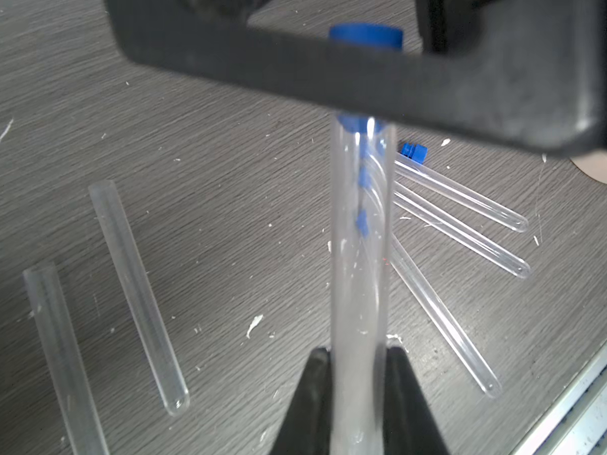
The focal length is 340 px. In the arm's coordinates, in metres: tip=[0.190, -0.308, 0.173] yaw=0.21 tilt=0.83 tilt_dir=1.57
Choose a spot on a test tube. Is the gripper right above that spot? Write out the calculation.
Test tube: at (109, 208)
Going straight down, the gripper lands at: (348, 370)
Gap right in the image ≈ -0.135 m
Gap up in the image ≈ 0.077 m
Image right, in the arm's axes = (cos(yaw), sin(yaw)) = (cos(0.21), sin(0.21)) = (0.978, 0.208)
Image up, in the arm's axes = (-sin(yaw), cos(yaw)) = (-0.208, 0.978)
Move = gap right × image right + gap up × image up = -0.135 × (0.978, 0.208) + 0.077 × (-0.208, 0.978) = (-0.148, 0.047) m
New position = tip + move = (0.190, -0.308) + (-0.148, 0.047) = (0.042, -0.261) m
Length of the move = √((-0.148)² + 0.047²) = 0.155 m
Lined up (within 0.02 m)? 0.155 ≥ 0.02, so no
